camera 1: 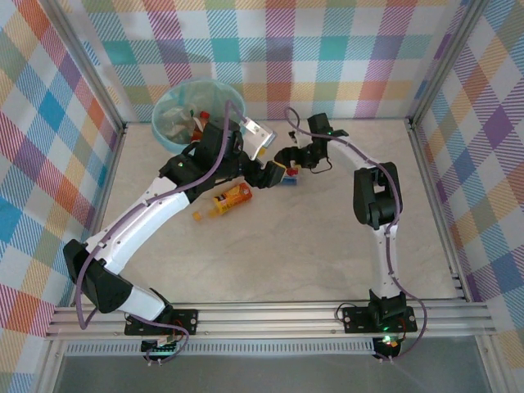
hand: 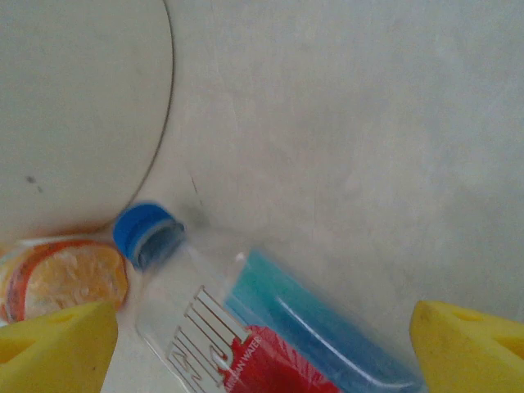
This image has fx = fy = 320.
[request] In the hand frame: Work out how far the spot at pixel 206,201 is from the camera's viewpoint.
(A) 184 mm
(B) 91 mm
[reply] (A) 184 mm
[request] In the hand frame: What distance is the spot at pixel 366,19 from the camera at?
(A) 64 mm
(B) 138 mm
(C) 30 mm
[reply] (B) 138 mm
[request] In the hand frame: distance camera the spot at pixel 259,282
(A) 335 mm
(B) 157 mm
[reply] (B) 157 mm
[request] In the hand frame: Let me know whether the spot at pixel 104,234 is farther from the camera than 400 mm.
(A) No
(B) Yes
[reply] (A) No
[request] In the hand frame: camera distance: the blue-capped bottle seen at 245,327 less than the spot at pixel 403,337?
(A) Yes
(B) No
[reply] (A) Yes
